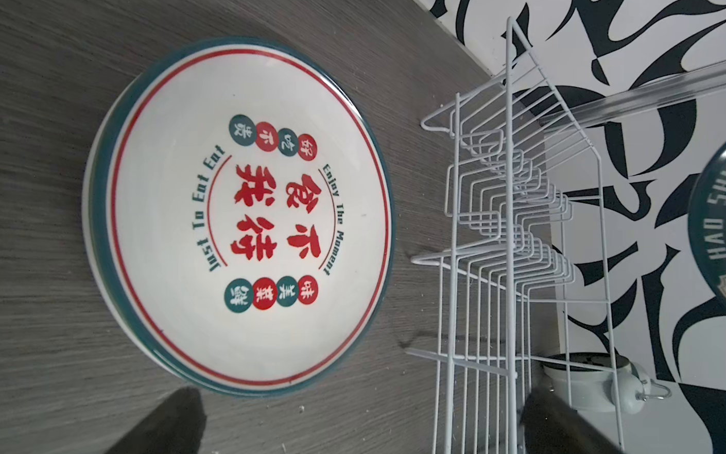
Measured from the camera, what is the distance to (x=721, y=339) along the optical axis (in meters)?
0.565

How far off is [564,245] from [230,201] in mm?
715

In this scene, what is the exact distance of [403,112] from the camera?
0.377 m

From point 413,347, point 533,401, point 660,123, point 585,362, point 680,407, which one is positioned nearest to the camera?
point 533,401

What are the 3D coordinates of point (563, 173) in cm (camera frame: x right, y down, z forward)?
(42.4, -10.7, 74.0)

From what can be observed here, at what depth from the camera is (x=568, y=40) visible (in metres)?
0.555

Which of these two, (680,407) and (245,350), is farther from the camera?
(680,407)

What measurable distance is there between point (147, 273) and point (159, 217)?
29 mm

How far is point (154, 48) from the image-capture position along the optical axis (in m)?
0.201

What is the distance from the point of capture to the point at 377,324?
317 millimetres

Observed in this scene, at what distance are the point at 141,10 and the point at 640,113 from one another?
80.7 cm

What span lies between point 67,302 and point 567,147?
83.7 centimetres

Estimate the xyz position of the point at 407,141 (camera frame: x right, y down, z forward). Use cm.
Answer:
(4.8, -8.8, 37.6)

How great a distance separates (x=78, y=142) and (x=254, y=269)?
4.35 inches

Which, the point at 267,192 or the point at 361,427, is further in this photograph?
the point at 361,427

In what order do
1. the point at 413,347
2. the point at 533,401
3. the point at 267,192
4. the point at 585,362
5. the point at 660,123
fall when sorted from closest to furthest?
the point at 533,401, the point at 267,192, the point at 413,347, the point at 585,362, the point at 660,123

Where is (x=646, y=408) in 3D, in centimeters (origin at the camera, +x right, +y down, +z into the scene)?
(49.0, 29.4, 61.8)

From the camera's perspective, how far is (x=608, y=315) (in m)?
0.634

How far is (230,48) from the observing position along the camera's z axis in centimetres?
20.3

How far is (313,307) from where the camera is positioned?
244 mm

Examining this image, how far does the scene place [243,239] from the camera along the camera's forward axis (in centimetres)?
21.4

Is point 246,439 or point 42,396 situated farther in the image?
point 246,439

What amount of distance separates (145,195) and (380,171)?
0.171m
